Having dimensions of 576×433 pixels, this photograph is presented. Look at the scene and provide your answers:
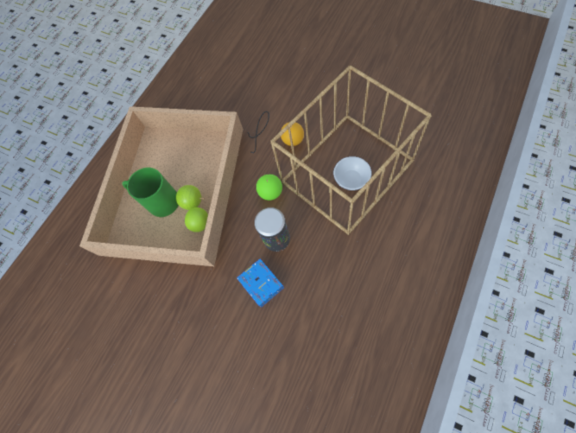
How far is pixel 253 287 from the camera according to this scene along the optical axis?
0.843 m

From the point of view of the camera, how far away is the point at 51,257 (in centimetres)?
96.0

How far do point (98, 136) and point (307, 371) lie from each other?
6.650ft

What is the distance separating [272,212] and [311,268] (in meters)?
0.174

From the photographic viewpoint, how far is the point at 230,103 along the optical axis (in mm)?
1091

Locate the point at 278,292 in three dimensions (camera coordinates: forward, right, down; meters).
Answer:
(0.858, -0.022, 0.178)

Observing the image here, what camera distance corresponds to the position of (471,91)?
101.8 centimetres

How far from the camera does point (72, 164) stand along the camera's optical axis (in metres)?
2.183

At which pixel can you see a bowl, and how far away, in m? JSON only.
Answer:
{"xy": [352, 173], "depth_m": 0.954}

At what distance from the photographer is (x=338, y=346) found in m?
0.799

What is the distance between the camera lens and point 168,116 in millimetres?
1020

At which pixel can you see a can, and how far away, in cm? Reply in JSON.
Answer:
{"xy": [272, 229], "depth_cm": 79.1}

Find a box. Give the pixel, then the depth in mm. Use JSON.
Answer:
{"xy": [260, 283], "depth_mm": 845}

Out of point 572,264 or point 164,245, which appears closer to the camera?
point 164,245

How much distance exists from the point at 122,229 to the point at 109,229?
0.099 ft

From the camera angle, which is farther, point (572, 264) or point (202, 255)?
point (572, 264)

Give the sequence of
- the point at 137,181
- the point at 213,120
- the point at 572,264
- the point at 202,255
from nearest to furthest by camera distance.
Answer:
1. the point at 202,255
2. the point at 137,181
3. the point at 213,120
4. the point at 572,264

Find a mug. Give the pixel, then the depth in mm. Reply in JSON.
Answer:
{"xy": [149, 186], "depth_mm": 965}

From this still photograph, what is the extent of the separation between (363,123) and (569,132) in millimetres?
1631

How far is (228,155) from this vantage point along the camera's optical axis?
94.2 cm

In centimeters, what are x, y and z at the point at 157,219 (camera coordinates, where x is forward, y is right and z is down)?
(96.6, -33.6, 0.7)
